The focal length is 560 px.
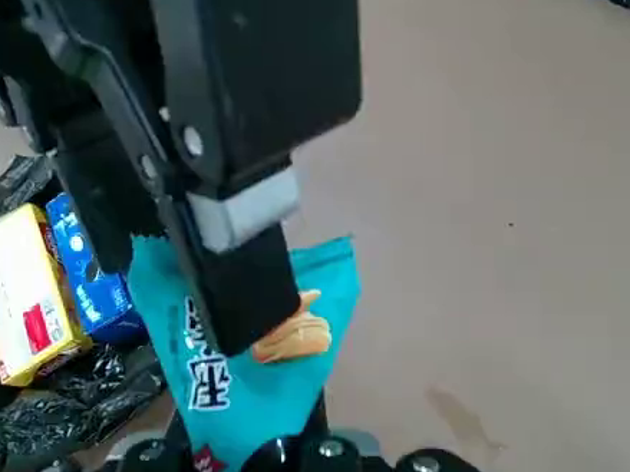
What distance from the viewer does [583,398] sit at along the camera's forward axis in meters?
0.50

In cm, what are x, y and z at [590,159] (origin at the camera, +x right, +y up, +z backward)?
(28.3, 7.9, -57.8)

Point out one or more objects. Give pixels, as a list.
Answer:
- teal snack (223, 360)

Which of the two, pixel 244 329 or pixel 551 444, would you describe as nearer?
pixel 244 329

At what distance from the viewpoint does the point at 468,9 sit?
0.68 meters

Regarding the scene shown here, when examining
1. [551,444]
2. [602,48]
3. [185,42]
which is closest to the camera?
[185,42]

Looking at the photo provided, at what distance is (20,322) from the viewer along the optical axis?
23.47 inches

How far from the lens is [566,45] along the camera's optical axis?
2.081 ft

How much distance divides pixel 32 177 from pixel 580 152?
0.64 metres

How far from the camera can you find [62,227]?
24.37 inches

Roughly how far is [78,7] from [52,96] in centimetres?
4.7

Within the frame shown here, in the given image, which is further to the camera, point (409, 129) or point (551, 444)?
point (409, 129)

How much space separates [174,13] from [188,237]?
40mm

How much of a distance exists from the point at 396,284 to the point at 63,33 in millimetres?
497

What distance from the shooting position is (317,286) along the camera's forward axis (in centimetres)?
12.2

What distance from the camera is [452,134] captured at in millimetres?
621

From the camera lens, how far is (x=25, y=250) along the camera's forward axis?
63.2cm

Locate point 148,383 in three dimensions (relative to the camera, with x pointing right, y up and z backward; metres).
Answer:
(-0.163, -0.144, -0.543)
